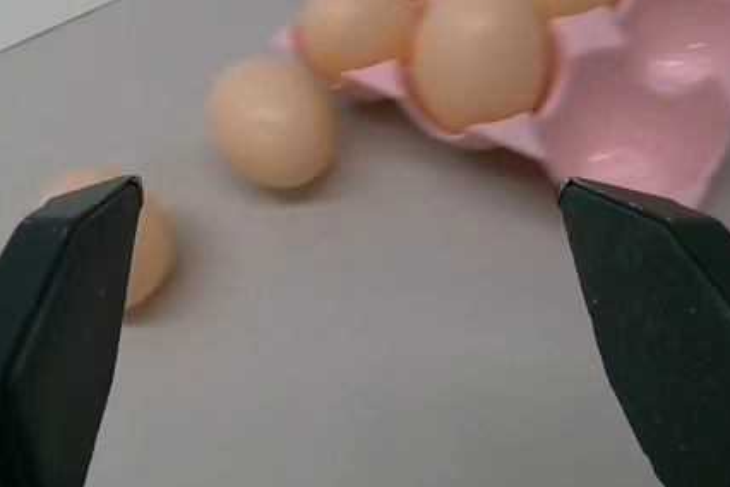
I'd like to know the width of the egg seen at 269,112.
=> 3.9 centimetres
Looking at this photo, what's the depth of the pink carton seen at 660,76?
=> 18.8 centimetres
How far off is the egg seen at 269,112 from whoever took this picture?
=> 20.0 centimetres
